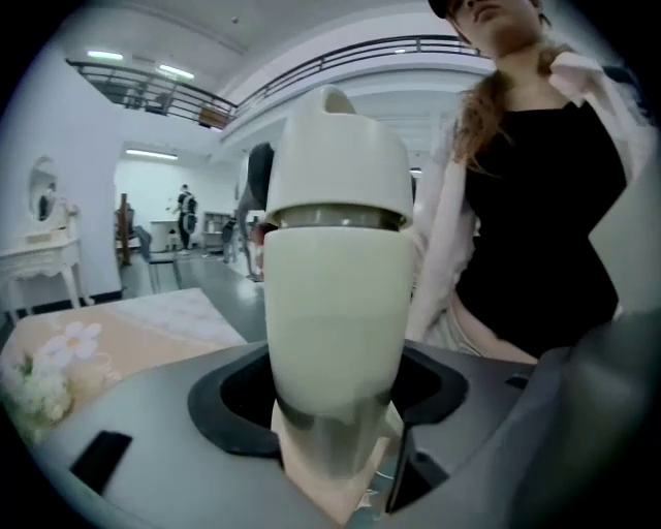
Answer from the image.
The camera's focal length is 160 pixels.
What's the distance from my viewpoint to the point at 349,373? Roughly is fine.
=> 2in
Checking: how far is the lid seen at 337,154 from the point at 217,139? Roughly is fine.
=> 171in
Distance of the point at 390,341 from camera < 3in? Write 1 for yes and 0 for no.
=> 1
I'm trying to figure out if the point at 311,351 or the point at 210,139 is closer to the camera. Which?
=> The point at 311,351
